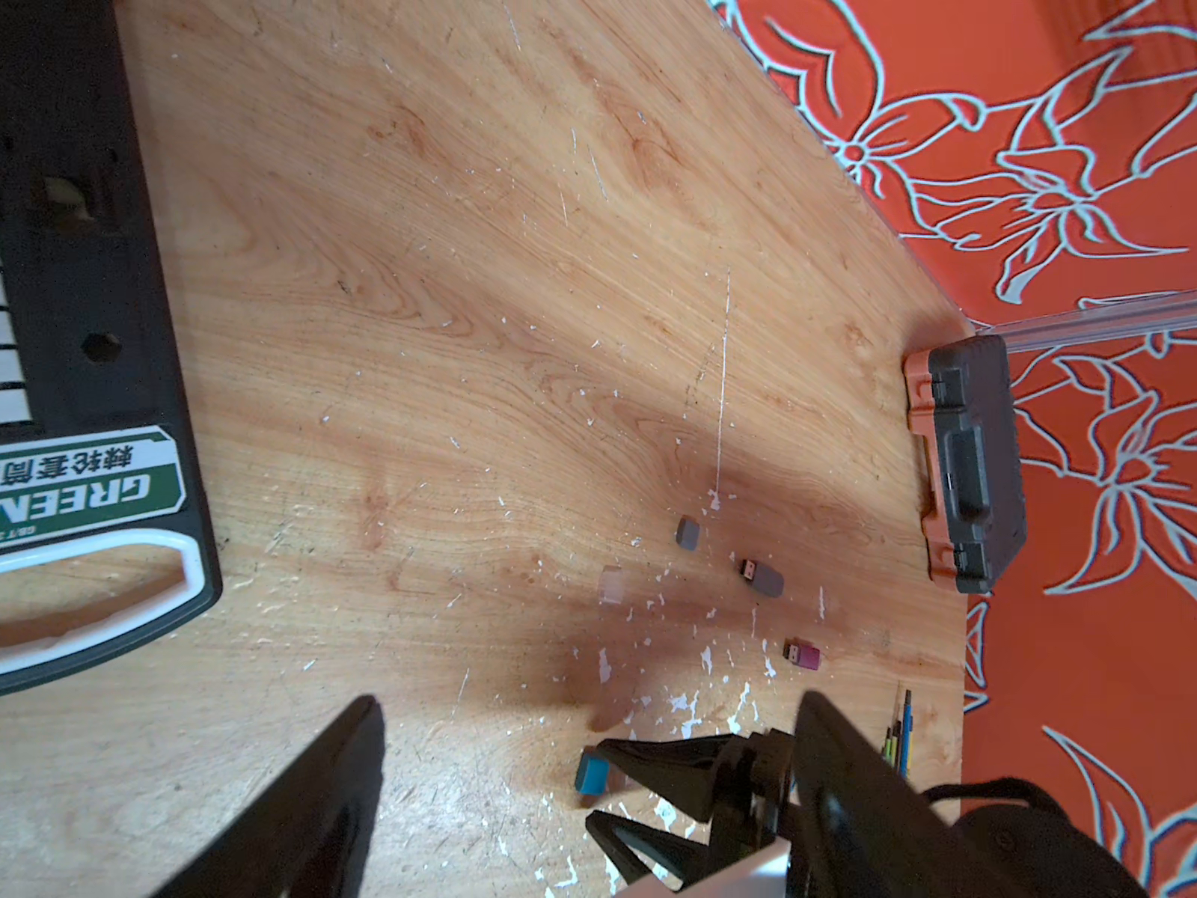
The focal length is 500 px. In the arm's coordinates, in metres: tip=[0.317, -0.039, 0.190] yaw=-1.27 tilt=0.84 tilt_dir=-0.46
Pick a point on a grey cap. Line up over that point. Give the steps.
Grey cap: at (687, 533)
Where the gripper would land: (362, 587)
Gap right in the image ≈ 0.207 m
Gap up in the image ≈ 0.011 m
Image right, in the arm's axes = (cos(yaw), sin(yaw)) = (cos(-1.27), sin(-1.27)) = (0.296, -0.955)
Image up, in the arm's axes = (-sin(yaw), cos(yaw)) = (0.955, 0.296)
Move = gap right · image right + gap up · image up = 0.207 · (0.296, -0.955) + 0.011 · (0.955, 0.296) = (0.072, -0.194) m
New position = tip + move = (0.317, -0.039) + (0.072, -0.194) = (0.389, -0.233) m
Length of the move = √(0.072² + (-0.194)²) = 0.207 m
Already lined up (within 0.02 m)? 0.207 ≥ 0.02, so no
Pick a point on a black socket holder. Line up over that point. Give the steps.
Black socket holder: at (57, 233)
Where the gripper would land: (362, 587)
Gap right in the image ≈ -0.102 m
Gap up in the image ≈ 0.120 m
Image right, in the arm's axes = (cos(yaw), sin(yaw)) = (cos(-1.27), sin(-1.27)) = (0.296, -0.955)
Image up, in the arm's axes = (-sin(yaw), cos(yaw)) = (0.955, 0.296)
Move = gap right · image right + gap up · image up = -0.102 · (0.296, -0.955) + 0.120 · (0.955, 0.296) = (0.084, 0.133) m
New position = tip + move = (0.317, -0.039) + (0.084, 0.133) = (0.401, 0.094) m
Length of the move = √(0.084² + 0.133²) = 0.157 m
Already lined up (within 0.02 m)? 0.157 ≥ 0.02, so no
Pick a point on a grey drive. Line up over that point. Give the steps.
Grey drive: at (764, 577)
Where the gripper would land: (362, 587)
Gap right in the image ≈ 0.295 m
Gap up in the image ≈ -0.024 m
Image right, in the arm's axes = (cos(yaw), sin(yaw)) = (cos(-1.27), sin(-1.27)) = (0.296, -0.955)
Image up, in the arm's axes = (-sin(yaw), cos(yaw)) = (0.955, 0.296)
Move = gap right · image right + gap up · image up = 0.295 · (0.296, -0.955) + (-0.024) · (0.955, 0.296) = (0.064, -0.289) m
New position = tip + move = (0.317, -0.039) + (0.064, -0.289) = (0.381, -0.328) m
Length of the move = √(0.064² + (-0.289)²) = 0.296 m
Already lined up (within 0.02 m)? 0.296 ≥ 0.02, so no
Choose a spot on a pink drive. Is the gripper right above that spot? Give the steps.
Pink drive: at (803, 655)
Where the gripper would land: (362, 587)
Gap right in the image ≈ 0.348 m
Gap up in the image ≈ -0.091 m
Image right, in the arm's axes = (cos(yaw), sin(yaw)) = (cos(-1.27), sin(-1.27)) = (0.296, -0.955)
Image up, in the arm's axes = (-sin(yaw), cos(yaw)) = (0.955, 0.296)
Move = gap right · image right + gap up · image up = 0.348 · (0.296, -0.955) + (-0.091) · (0.955, 0.296) = (0.016, -0.359) m
New position = tip + move = (0.317, -0.039) + (0.016, -0.359) = (0.333, -0.398) m
Length of the move = √(0.016² + (-0.359)²) = 0.359 m
Lined up (within 0.02 m)? 0.359 ≥ 0.02, so no
